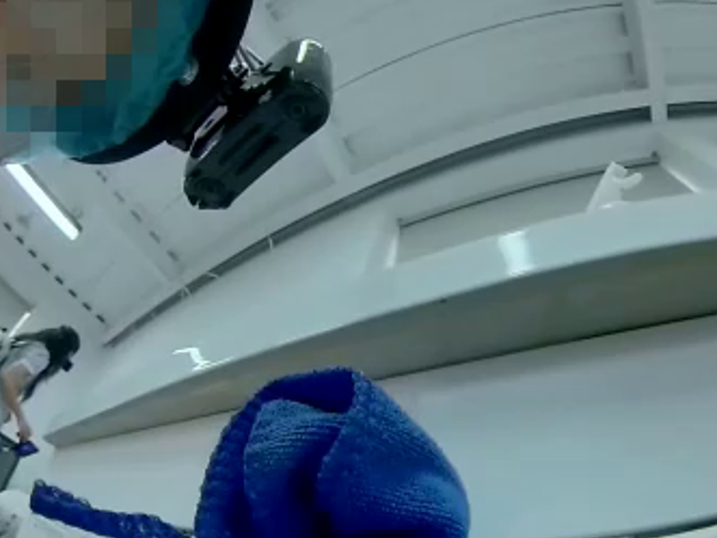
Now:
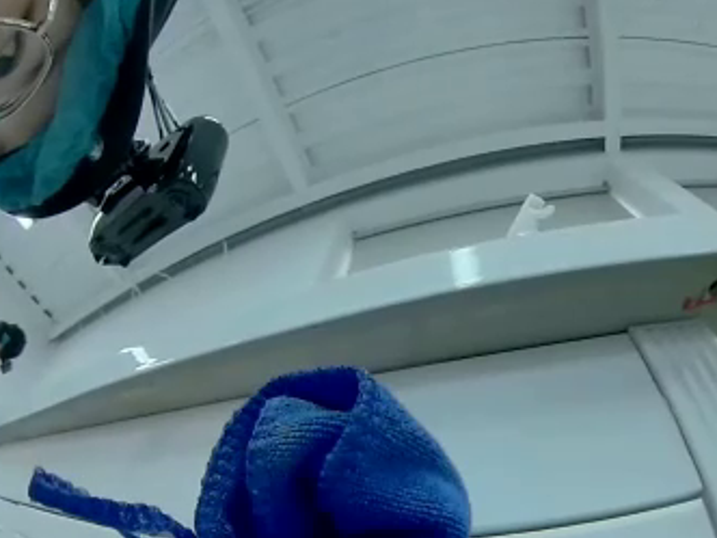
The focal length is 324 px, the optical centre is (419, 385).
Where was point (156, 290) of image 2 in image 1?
[206, 290]
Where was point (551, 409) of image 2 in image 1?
[709, 390]
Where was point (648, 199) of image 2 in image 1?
[702, 170]
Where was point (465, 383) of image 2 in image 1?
[608, 363]
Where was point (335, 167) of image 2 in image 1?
[375, 156]
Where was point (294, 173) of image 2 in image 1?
[335, 164]
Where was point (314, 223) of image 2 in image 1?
[358, 214]
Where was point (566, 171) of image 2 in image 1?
[614, 144]
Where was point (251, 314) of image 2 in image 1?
[347, 292]
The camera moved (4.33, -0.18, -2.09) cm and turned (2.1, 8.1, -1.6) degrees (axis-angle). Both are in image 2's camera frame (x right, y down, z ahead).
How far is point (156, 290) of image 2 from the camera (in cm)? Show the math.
In image 1: (206, 290)
Lens distortion: too large to triangulate
Depth ≈ 215.2 cm
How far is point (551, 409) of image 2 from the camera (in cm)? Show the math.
In image 1: (709, 390)
Lens distortion: too large to triangulate
Depth ≈ 14.9 cm
